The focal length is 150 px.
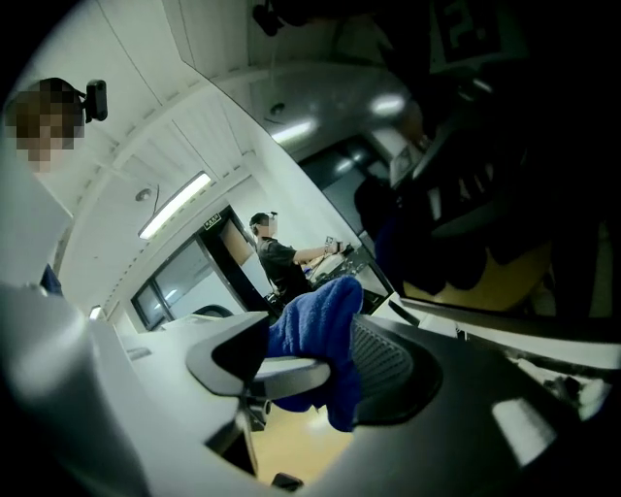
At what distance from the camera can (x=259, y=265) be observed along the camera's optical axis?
2.70m

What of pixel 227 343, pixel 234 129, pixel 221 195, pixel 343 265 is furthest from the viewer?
pixel 221 195

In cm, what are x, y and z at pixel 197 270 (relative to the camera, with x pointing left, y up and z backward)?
(220.0, -49.2, -238.1)

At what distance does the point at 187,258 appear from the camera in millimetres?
2361

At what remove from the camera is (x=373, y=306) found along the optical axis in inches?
46.95

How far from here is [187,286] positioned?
2336 mm

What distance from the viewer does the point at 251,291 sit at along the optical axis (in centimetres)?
279.3

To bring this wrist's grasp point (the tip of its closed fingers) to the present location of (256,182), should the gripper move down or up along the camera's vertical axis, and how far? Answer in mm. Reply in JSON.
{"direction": "up", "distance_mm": 1114}

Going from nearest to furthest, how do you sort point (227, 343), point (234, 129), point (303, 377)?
point (227, 343) → point (303, 377) → point (234, 129)

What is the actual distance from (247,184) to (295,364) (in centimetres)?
269.4

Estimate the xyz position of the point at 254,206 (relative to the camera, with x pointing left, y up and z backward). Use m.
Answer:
(0.959, 0.644, -2.320)

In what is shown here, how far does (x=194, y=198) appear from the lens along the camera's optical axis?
200.1cm

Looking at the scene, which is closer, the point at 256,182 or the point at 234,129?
the point at 234,129

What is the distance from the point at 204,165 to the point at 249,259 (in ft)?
5.87

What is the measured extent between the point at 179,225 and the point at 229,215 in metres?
0.93

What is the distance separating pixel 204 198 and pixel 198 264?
1.25 m

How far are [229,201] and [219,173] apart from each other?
0.49m

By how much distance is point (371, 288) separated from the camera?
1355mm

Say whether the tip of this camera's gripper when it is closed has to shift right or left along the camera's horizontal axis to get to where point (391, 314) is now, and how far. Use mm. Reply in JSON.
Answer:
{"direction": "right", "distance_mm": 468}

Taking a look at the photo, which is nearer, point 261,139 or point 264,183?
point 261,139

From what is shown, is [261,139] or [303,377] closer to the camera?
[303,377]

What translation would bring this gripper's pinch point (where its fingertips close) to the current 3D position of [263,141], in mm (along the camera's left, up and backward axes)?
(573, 1289, -1387)

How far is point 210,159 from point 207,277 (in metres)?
2.04

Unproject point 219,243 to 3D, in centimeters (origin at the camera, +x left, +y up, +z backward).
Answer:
(187.5, 3.2, -269.7)

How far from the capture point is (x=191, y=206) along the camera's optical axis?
2037 millimetres

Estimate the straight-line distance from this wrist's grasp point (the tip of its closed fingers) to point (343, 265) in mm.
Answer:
972

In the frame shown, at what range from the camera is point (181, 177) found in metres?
1.50
